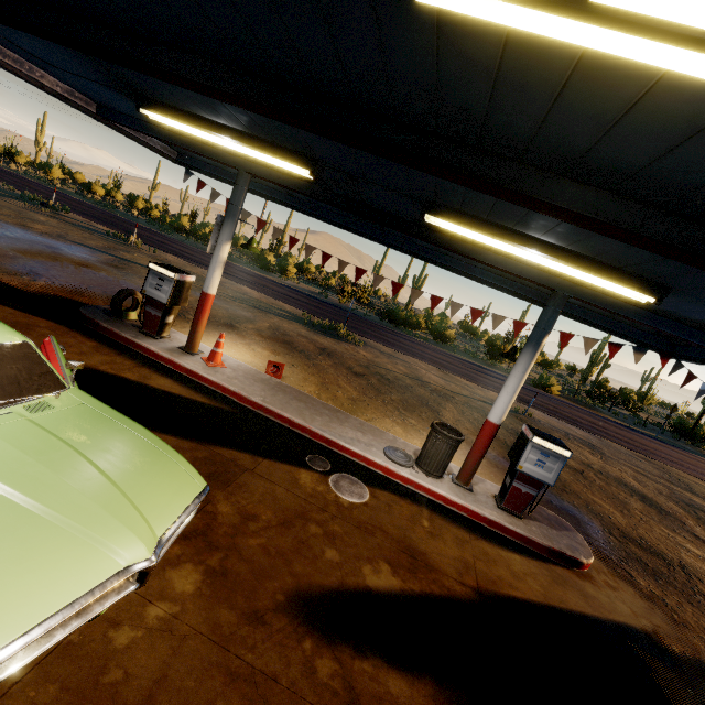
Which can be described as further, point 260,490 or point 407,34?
point 260,490

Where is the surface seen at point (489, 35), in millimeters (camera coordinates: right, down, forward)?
(627, -1449, 1612)

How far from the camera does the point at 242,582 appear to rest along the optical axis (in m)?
3.39

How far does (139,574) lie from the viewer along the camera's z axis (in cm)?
241

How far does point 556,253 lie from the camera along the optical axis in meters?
4.27

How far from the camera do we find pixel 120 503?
256cm

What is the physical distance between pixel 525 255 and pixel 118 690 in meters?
5.48

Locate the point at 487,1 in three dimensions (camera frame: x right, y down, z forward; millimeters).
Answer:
(471, -1224, 1229)

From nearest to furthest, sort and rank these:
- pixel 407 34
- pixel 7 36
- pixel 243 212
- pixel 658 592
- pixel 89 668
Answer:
pixel 407 34 < pixel 89 668 < pixel 7 36 < pixel 658 592 < pixel 243 212

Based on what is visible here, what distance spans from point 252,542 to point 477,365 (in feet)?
74.5

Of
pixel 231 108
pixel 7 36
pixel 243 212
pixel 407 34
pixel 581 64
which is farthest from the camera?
pixel 243 212

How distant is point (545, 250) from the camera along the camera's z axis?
4297mm

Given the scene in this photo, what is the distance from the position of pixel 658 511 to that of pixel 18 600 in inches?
529

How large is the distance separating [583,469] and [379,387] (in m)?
6.62

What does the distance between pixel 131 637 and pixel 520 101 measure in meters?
4.44

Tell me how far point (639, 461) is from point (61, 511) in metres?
18.5

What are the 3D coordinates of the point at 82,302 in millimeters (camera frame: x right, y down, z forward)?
(-6623, -1227, 8633)

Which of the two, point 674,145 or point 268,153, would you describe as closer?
point 674,145

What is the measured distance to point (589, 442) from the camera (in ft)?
46.5

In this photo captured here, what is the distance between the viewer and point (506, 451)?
9977 millimetres

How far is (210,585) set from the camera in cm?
324

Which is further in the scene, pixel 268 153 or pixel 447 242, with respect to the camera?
pixel 447 242

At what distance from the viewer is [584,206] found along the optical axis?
256 cm
